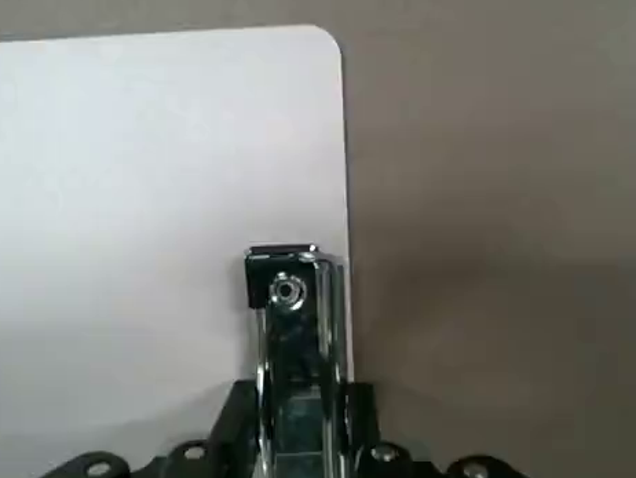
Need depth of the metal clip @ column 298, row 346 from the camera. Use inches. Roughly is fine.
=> 6 in
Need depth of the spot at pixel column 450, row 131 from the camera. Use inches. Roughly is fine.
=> 6 in
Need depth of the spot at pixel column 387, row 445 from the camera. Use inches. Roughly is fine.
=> 4 in
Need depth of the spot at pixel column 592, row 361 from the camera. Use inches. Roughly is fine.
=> 6 in
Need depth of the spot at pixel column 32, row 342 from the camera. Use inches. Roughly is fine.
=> 6 in
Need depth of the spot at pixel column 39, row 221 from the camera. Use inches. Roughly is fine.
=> 6 in
